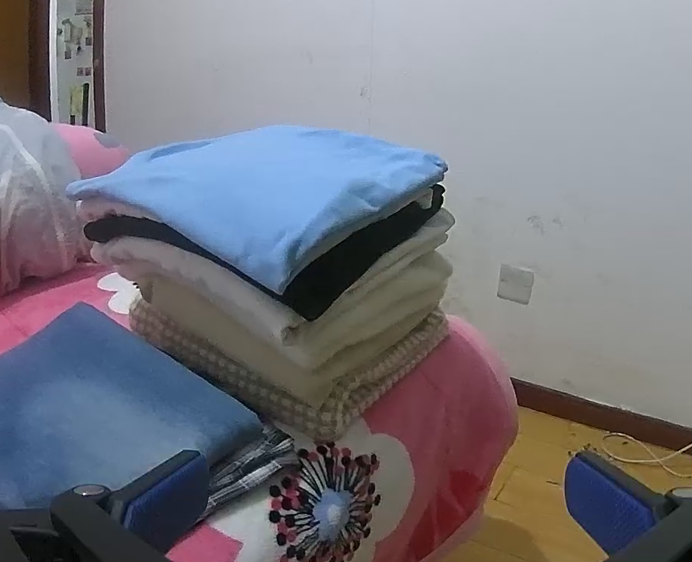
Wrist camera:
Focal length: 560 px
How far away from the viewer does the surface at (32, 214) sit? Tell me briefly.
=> 29.7 inches, roughly.
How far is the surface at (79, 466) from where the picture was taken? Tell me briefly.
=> The depth is 13.6 inches.
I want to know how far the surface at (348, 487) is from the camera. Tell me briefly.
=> Roughly 18.3 inches from the viewpoint.
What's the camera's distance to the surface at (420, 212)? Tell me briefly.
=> 20.2 inches or so.
